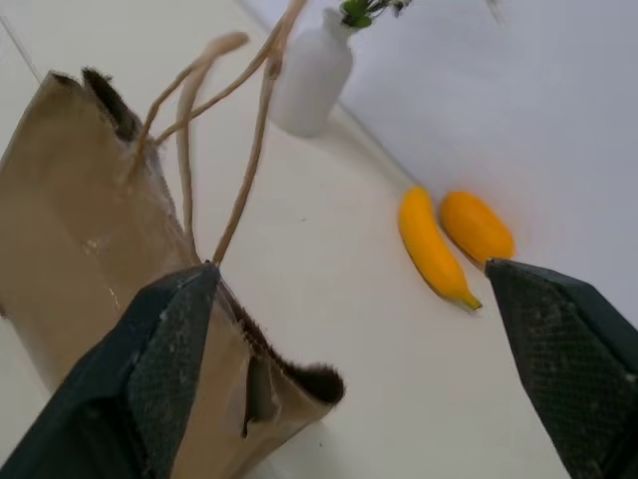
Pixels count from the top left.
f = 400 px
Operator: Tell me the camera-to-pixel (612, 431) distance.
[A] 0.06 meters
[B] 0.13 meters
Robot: A
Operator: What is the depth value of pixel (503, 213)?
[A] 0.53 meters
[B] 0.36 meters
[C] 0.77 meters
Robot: A
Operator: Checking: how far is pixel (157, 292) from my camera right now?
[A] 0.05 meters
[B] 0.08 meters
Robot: B
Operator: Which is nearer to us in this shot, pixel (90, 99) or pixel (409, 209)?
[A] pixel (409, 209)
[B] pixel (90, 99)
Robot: B
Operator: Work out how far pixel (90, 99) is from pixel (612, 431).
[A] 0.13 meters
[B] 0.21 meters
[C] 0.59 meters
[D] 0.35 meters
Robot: B
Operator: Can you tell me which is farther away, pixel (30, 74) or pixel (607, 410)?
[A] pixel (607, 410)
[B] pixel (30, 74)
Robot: B
